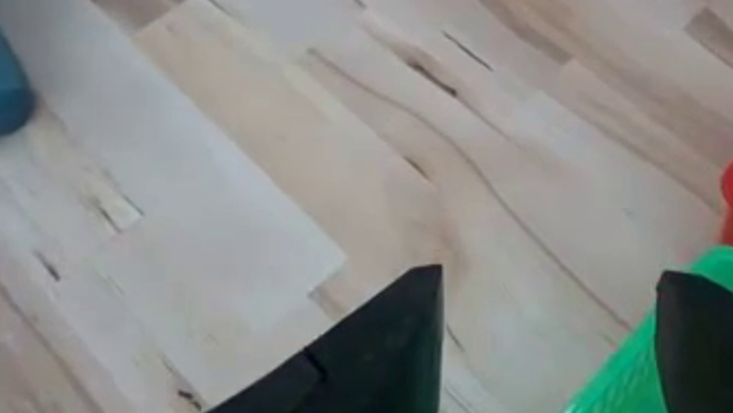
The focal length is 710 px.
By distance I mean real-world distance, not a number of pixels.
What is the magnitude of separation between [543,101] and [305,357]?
0.240 m

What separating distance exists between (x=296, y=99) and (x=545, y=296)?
13.4 centimetres

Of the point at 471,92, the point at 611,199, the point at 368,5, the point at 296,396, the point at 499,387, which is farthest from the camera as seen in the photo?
the point at 368,5

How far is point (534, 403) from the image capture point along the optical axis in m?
0.243

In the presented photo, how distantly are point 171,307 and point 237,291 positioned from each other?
0.024m

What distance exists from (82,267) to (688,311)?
0.248m

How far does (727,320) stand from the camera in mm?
79

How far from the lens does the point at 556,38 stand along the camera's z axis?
308 mm

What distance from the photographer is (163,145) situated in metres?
0.307

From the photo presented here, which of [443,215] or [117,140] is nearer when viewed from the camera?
[443,215]

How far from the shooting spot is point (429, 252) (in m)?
0.271

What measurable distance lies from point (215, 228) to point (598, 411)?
159 millimetres

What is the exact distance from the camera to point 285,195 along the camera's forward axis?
0.950 ft

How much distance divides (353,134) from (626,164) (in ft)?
0.371

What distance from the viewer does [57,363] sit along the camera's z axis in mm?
271

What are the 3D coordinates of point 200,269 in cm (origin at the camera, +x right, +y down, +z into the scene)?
(-6.1, 2.3, 28.0)

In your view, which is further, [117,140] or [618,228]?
[117,140]

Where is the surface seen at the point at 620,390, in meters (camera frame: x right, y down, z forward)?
(0.077, 0.056, 0.210)

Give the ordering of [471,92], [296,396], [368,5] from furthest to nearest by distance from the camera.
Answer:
[368,5]
[471,92]
[296,396]

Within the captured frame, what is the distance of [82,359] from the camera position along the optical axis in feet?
0.889

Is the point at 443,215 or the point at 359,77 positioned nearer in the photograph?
the point at 443,215

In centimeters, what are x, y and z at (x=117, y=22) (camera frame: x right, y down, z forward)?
(-11.1, -8.3, 33.7)

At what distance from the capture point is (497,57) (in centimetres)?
30.6
